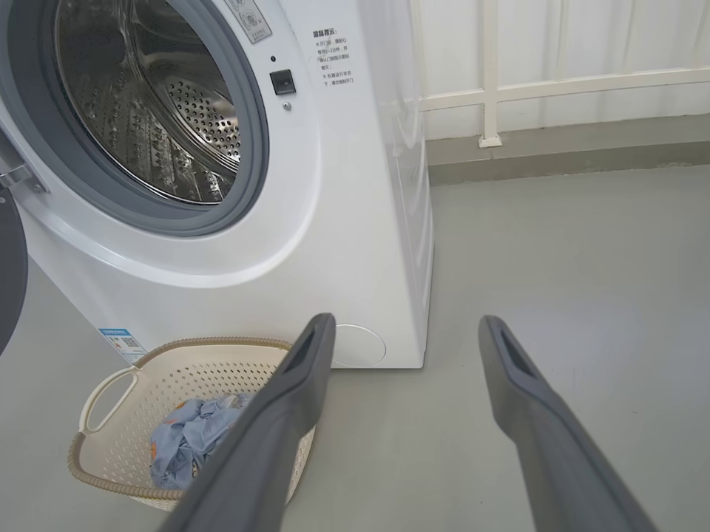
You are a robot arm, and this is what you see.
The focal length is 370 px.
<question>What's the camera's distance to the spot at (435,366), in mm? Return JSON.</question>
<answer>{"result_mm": 594}</answer>
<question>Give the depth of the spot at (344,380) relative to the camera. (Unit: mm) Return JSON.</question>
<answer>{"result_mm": 615}</answer>
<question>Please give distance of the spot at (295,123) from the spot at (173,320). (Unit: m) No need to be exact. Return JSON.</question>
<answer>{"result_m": 0.40}</answer>
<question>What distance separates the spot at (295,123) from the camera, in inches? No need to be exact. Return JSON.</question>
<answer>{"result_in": 15}</answer>
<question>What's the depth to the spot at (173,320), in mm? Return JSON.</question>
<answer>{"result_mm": 613}</answer>
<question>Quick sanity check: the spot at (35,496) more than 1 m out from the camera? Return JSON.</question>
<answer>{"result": false}</answer>
